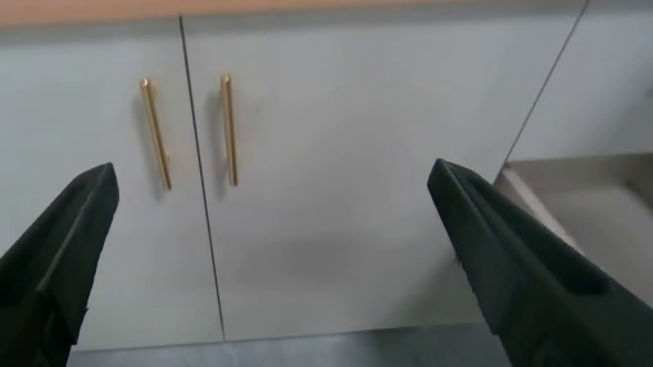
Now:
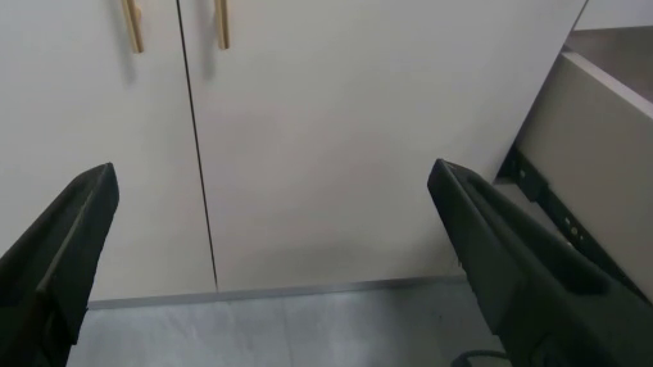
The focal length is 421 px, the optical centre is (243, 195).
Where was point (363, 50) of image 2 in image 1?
[343, 177]
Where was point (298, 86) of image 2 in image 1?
[292, 201]
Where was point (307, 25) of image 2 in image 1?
[298, 163]
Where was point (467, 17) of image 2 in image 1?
[425, 154]
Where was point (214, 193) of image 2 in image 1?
[223, 271]
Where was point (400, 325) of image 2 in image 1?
[383, 366]
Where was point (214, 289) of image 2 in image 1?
[221, 337]
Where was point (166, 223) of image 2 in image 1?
[182, 293]
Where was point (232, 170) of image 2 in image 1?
[238, 256]
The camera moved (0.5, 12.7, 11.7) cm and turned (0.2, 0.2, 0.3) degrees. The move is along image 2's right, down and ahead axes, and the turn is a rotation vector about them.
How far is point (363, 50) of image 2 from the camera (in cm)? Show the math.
Match in image 1: (343, 177)
Lens distortion: small
Without the rotation = (343, 177) rotated by (-0.2, -0.2, -0.3) degrees = (341, 178)
Parallax in y = 178 - 50 = 128 px
Pixels from centre = 178 - 195 = -17 px
Depth = (focal length * move down - pixels from centre * move ahead) / parallax = (421 * 12.7 - (-17) * 11.7) / 128 = (5346.7 - (-198.9)) / 128 = 5545.6 / 128 = 43.3 cm
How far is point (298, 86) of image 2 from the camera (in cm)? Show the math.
Match in image 1: (292, 201)
Lens distortion: small
Without the rotation = (292, 201) rotated by (-0.2, -0.2, -0.3) degrees = (291, 202)
Parallax in y = 202 - 86 = 116 px
Pixels from centre = 202 - 195 = 7 px
Depth = (focal length * move down - pixels from centre * move ahead) / parallax = (421 * 12.7 - 7 * 11.7) / 116 = (5346.7 - 81.9) / 116 = 5264.8 / 116 = 45.4 cm
